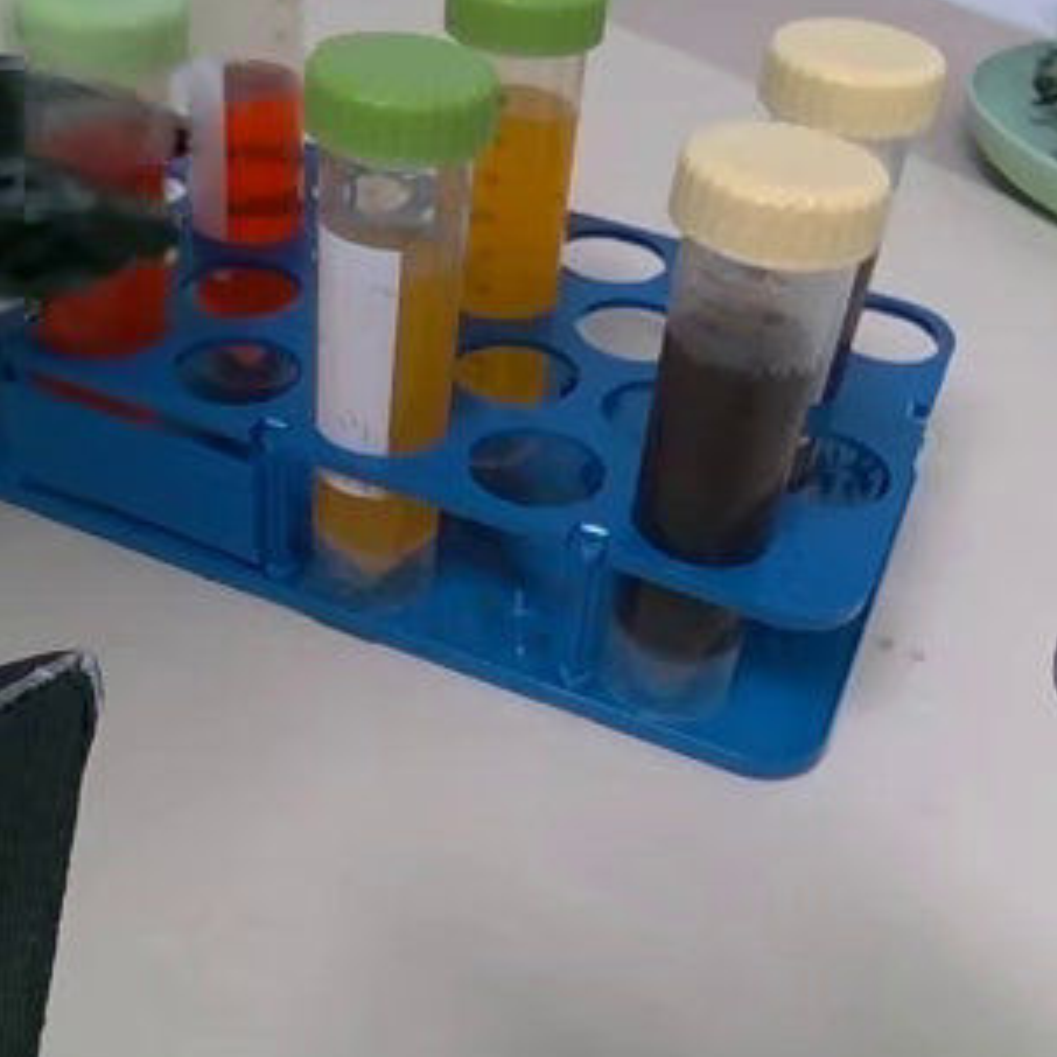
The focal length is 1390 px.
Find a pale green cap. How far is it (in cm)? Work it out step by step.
Pixel: (397, 99)
Edges: (305, 91), (494, 107)
Span in the image = √((494 − 305)² + (107 − 91)²) = 190 px
True span ≈ 3.3 cm
Distance = focal length × true span ÷ span in the image = 1390 × 3.3 ÷ 190 = 24.1 cm
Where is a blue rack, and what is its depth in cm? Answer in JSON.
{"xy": [180, 449], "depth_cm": 30.8}
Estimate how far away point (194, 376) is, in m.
0.306
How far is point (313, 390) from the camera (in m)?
0.299
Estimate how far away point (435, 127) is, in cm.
23.6
